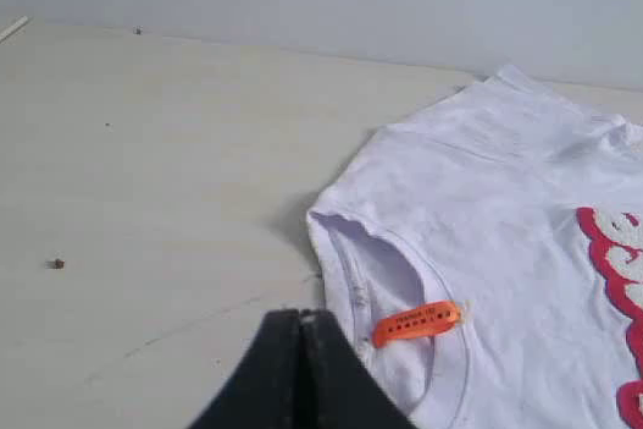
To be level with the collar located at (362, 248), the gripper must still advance 26.3 centimetres.
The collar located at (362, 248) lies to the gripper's right.
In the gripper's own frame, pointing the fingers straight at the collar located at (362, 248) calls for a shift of 4.3 centimetres right and 10.4 centimetres down.
